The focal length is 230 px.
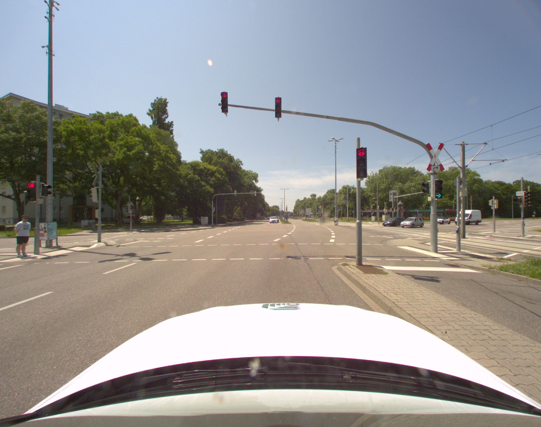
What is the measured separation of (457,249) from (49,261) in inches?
670

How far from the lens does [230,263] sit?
24.8 ft

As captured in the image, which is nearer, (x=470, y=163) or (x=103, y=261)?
(x=103, y=261)

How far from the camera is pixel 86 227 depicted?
34219 millimetres

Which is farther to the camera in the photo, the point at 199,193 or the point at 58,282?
the point at 199,193

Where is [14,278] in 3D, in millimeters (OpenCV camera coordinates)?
(-6789, 1708, 6355)

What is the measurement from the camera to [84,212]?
172 feet

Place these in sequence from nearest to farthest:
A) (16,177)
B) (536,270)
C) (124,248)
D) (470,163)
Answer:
1. (536,270)
2. (124,248)
3. (470,163)
4. (16,177)

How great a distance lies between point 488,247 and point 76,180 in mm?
45871

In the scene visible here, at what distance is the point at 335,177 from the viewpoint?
3823 centimetres

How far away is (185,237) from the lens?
18.7 meters

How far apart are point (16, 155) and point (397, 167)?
88.1 m

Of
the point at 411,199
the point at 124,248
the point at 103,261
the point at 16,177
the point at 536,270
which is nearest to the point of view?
the point at 536,270

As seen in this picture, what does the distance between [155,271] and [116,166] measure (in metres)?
29.4

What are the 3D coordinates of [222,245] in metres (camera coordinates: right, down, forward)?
(-2.46, 1.66, 12.14)

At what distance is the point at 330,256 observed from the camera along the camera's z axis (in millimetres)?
8531

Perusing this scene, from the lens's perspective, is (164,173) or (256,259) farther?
(164,173)

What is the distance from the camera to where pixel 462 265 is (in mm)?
7433

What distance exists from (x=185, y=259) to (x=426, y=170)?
10690 mm

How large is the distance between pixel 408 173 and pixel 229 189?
64.5 m

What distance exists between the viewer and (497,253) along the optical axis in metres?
10.0

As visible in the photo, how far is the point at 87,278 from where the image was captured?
6.07 m

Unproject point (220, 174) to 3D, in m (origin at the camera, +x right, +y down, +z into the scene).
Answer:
(-9.31, -7.11, 43.57)
